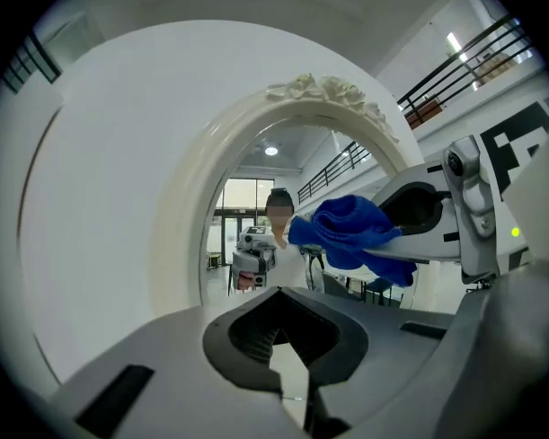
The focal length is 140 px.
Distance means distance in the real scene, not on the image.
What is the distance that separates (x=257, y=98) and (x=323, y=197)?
5.019 meters

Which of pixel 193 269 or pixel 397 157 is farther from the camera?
pixel 397 157

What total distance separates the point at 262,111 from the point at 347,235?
18.8 centimetres

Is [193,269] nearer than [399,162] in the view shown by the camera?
Yes

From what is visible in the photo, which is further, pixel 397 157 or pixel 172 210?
pixel 397 157

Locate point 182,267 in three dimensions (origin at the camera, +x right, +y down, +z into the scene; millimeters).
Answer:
(-90, 47, 114)

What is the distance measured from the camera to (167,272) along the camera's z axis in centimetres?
11.0

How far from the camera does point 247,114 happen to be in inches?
5.96

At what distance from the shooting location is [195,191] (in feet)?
0.415

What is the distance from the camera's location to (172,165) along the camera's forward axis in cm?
12.9

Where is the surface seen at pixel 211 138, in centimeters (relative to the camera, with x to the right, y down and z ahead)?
(-7.4, -9.5, 13.8)

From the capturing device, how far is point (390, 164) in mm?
245

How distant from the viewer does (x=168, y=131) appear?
0.136m

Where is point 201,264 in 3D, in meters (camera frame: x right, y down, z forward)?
(-0.086, 0.053, 0.145)

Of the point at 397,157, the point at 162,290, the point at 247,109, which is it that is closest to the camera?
the point at 162,290

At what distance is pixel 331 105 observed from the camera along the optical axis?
19.5 centimetres

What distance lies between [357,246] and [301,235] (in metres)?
0.057

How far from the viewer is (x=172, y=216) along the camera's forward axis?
0.119 meters

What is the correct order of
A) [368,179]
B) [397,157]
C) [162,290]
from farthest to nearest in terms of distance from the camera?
[368,179] → [397,157] → [162,290]

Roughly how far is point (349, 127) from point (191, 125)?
29.6 cm

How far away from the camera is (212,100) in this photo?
0.499 feet

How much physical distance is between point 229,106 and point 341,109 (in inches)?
8.10

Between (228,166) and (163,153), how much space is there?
0.086 metres
